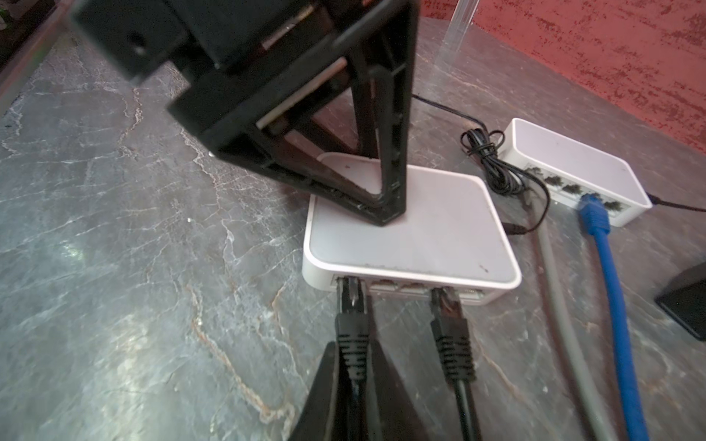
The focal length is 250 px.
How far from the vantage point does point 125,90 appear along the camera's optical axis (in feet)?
0.608

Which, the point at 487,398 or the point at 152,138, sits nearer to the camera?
the point at 487,398

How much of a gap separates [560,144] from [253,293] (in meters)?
0.268

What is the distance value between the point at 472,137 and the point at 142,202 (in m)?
0.244

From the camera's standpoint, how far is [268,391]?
0.298ft

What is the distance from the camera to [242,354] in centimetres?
9.7

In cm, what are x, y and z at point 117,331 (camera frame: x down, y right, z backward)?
(4.2, -8.7, -9.4)

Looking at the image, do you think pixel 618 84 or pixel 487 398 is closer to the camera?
pixel 487 398

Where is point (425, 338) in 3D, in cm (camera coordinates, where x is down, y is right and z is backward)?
(5.3, 3.5, -11.3)

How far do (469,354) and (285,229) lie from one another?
10.2 centimetres

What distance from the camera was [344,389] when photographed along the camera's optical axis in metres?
0.085

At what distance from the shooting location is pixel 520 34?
0.545 metres

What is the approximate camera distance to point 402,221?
12.2cm

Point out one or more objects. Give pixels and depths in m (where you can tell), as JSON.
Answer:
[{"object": "black plug", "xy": [351, 305], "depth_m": 0.103}, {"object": "white switch", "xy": [413, 236], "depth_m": 0.118}, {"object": "bench", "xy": [114, 229], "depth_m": 0.118}, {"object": "blue cable", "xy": [611, 286]}]

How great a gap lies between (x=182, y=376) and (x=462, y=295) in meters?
0.119

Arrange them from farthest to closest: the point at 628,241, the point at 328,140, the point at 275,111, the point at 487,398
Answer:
the point at 628,241 → the point at 328,140 → the point at 487,398 → the point at 275,111

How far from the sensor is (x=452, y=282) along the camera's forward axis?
10.8 centimetres

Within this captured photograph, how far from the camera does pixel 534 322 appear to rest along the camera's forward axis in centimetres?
12.9
